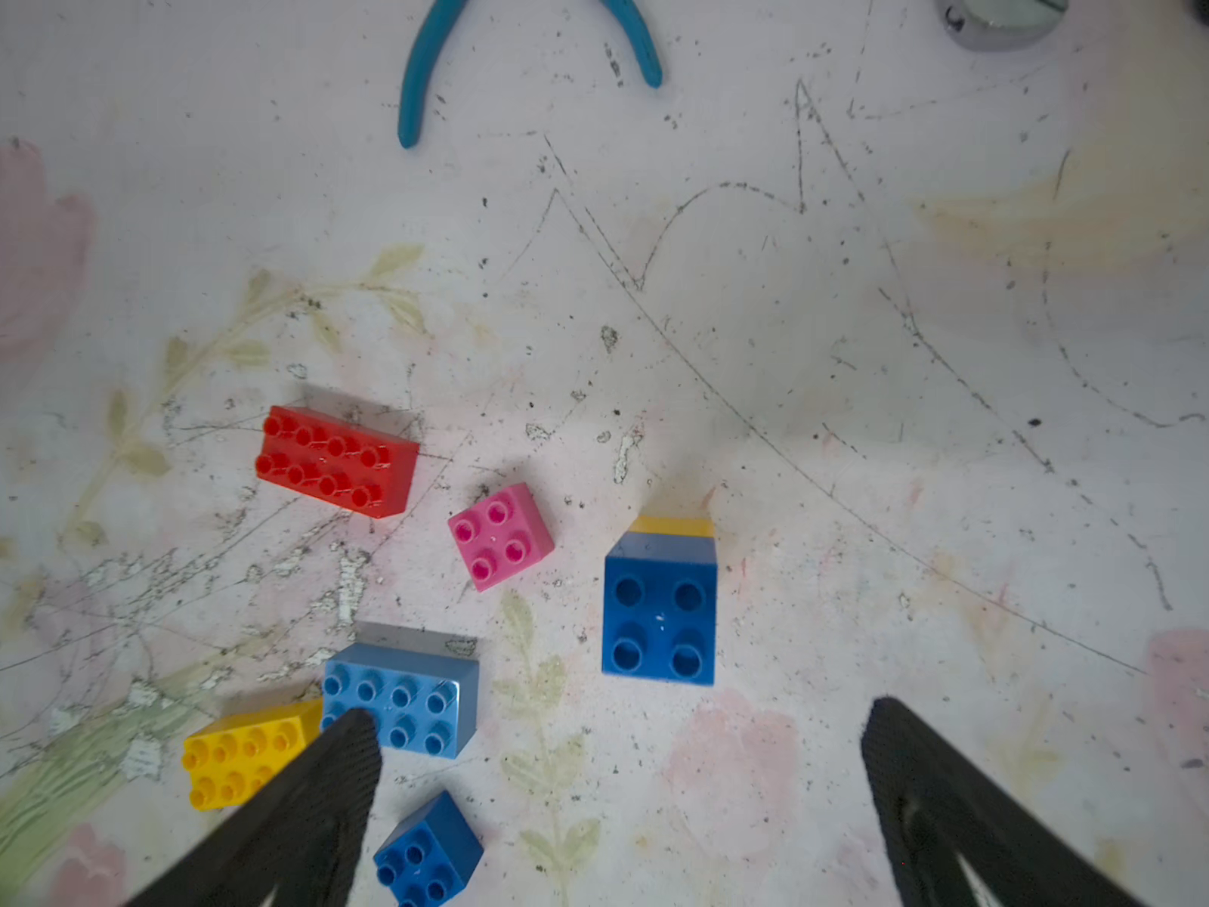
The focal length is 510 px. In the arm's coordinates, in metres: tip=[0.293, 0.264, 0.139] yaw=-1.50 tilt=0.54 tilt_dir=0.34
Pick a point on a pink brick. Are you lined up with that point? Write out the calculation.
Pink brick: pixel (504, 540)
Going straight down, the gripper lands at: (645, 650)
Error right in the picture: about -0.065 m
Error up in the picture: about 0.020 m
Picture right, in the arm's axes = (cos(yaw), sin(yaw)) = (cos(-1.50), sin(-1.50)) = (0.071, -0.997)
Picture up, in the arm's axes = (-sin(yaw), cos(yaw)) = (0.997, 0.071)
Move = error right * picture right + error up * picture up = -0.065 * (0.071, -0.997) + 0.020 * (0.997, 0.071) = (0.015, 0.066) m
New position = tip + move = (0.293, 0.264) + (0.015, 0.066) = (0.308, 0.330) m
Length of the move = sqrt(0.015^2 + 0.066^2) = 0.068 m
Lined up (within 0.02 m)? 0.068 >= 0.02, so no
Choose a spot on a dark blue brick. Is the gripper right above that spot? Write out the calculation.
Dark blue brick: pixel (660, 577)
Going straight down, the gripper lands at: (645, 650)
Error right in the picture: about 0.004 m
Error up in the picture: about 0.019 m
Picture right, in the arm's axes = (cos(yaw), sin(yaw)) = (cos(-1.50), sin(-1.50)) = (0.071, -0.997)
Picture up, in the arm's axes = (-sin(yaw), cos(yaw)) = (0.997, 0.071)
Move = error right * picture right + error up * picture up = 0.004 * (0.071, -0.997) + 0.019 * (0.997, 0.071) = (0.019, -0.003) m
New position = tip + move = (0.293, 0.264) + (0.019, -0.003) = (0.312, 0.261) m
Length of the move = sqrt(0.019^2 + (-0.003)^2) = 0.019 m
Lined up (within 0.02 m)? 0.019 < 0.02, so yes
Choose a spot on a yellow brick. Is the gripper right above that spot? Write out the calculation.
Yellow brick: pixel (237, 753)
Going straight down, the gripper lands at: (645, 650)
Error right in the picture: about -0.193 m
Error up in the picture: about -0.075 m
Picture right, in the arm's axes = (cos(yaw), sin(yaw)) = (cos(-1.50), sin(-1.50)) = (0.071, -0.997)
Picture up, in the arm's axes = (-sin(yaw), cos(yaw)) = (0.997, 0.071)
Move = error right * picture right + error up * picture up = -0.193 * (0.071, -0.997) + (-0.075) * (0.997, 0.071) = (-0.088, 0.187) m
New position = tip + move = (0.293, 0.264) + (-0.088, 0.187) = (0.205, 0.451) m
Length of the move = sqrt((-0.088)^2 + 0.187^2) = 0.207 m
Lined up (within 0.02 m)? 0.207 >= 0.02, so no
